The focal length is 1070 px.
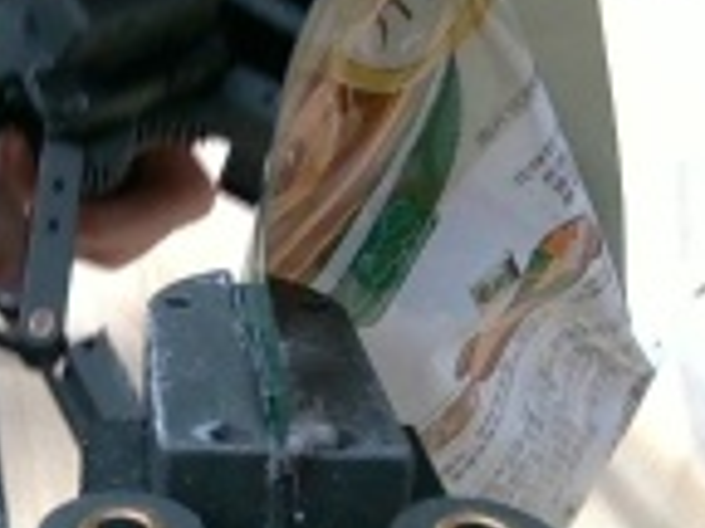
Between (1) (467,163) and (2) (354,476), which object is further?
(1) (467,163)

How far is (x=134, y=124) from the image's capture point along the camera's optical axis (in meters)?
0.26

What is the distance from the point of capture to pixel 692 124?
0.46 meters

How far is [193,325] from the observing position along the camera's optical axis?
9.6 centimetres

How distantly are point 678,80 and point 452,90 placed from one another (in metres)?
0.40

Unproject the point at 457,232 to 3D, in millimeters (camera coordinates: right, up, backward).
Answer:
(13, 4, -148)

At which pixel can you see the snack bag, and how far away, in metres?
(443, 207), 0.141 metres

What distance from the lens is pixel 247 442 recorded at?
7.8cm

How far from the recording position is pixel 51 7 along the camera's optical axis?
0.752ft

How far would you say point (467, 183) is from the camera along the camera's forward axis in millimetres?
143

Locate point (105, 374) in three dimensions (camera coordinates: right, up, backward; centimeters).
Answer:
(-5.3, -2.4, -22.5)

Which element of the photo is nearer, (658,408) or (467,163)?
(467,163)

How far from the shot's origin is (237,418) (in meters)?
0.08

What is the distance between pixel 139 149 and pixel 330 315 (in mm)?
175

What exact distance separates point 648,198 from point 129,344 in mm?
204

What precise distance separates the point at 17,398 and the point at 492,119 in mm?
308

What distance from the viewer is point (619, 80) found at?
1.684 ft

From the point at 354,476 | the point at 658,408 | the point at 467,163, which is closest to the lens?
the point at 354,476
